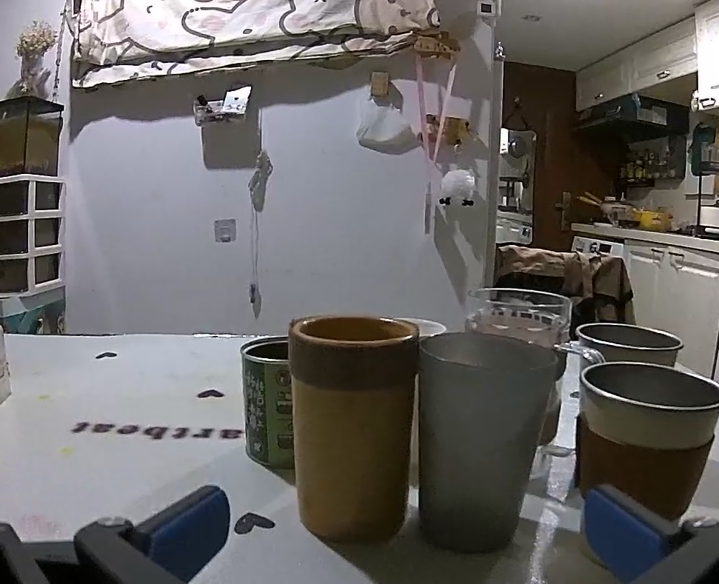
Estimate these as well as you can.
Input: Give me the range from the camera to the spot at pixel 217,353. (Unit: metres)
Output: Around 0.686 m
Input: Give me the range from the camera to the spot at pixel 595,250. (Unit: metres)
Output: Around 2.845 m
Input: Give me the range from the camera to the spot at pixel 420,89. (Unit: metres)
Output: Around 1.270 m
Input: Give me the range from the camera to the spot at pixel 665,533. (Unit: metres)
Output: Around 0.083 m
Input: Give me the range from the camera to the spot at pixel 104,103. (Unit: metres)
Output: Around 1.268 m
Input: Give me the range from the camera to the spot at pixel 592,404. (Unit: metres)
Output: Around 0.246 m
